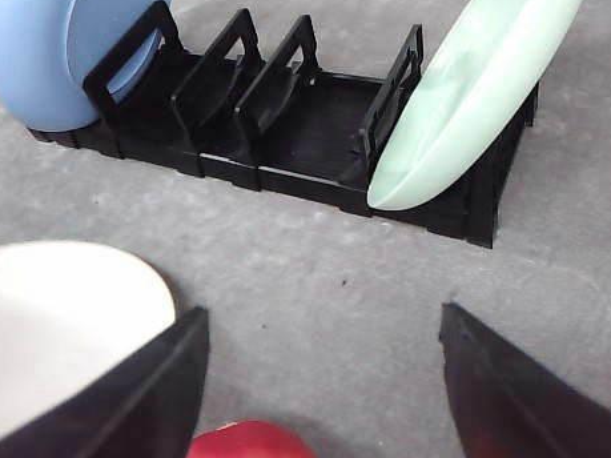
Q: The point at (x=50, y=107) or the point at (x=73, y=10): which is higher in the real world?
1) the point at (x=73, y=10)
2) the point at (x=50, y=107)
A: 1) the point at (x=73, y=10)
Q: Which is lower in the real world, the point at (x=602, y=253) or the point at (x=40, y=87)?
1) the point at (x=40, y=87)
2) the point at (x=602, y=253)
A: 2) the point at (x=602, y=253)
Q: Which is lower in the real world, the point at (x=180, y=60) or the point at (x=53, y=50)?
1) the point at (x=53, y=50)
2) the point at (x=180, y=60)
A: 2) the point at (x=180, y=60)
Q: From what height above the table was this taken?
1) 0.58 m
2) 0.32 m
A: 2) 0.32 m
